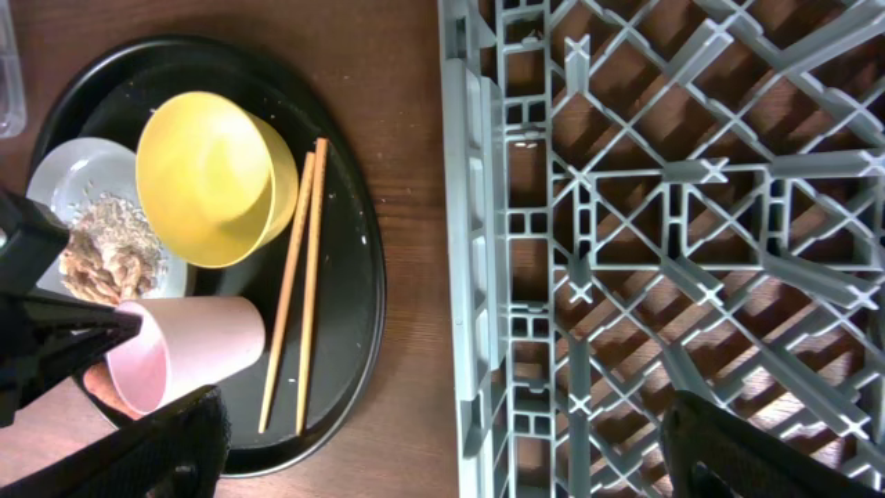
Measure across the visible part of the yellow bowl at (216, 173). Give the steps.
True span ≈ 12.0 cm
Edges: (151, 118), (271, 239)
Apparent span = √((271 - 151)² + (239 - 118)²) = 170 px
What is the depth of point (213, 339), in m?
0.310
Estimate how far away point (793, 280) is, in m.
0.221
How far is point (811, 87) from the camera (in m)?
0.234
